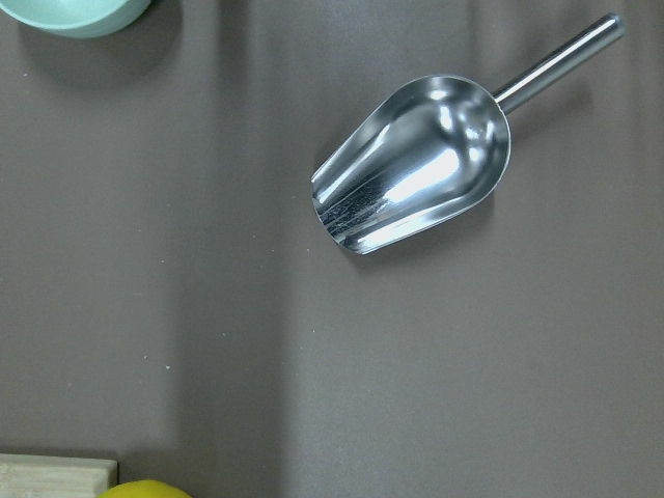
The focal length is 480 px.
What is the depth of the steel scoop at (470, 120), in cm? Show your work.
Physical size: about 7.9 cm
Edges: (436, 76), (506, 168)
Apparent size = sqrt((506 - 436)^2 + (168 - 76)^2) = 116 px
Depth = focal length * physical size / apparent size = 480 * 7.9 / 116 = 32.7 cm
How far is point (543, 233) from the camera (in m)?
0.36
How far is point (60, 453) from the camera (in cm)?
37.4
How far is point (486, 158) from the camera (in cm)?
33.0
